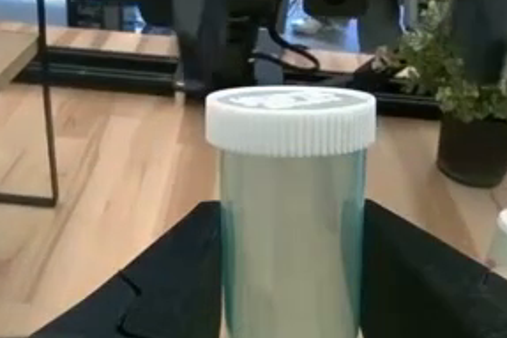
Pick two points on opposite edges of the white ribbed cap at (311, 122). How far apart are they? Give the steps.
True size: about 2.5 cm
Edges: (207, 122), (375, 122)
Apparent size = 375 - 207 = 168 px
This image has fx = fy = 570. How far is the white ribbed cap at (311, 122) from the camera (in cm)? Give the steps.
Distance from the camera = focal length * true size / apparent size = 570 * 2.5 / 168 = 8.5 cm
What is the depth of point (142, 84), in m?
0.67
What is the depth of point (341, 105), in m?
0.08
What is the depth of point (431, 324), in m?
0.07
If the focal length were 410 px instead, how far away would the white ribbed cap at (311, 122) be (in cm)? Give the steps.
Distance from the camera = focal length * true size / apparent size = 410 * 2.5 / 168 = 6.1 cm
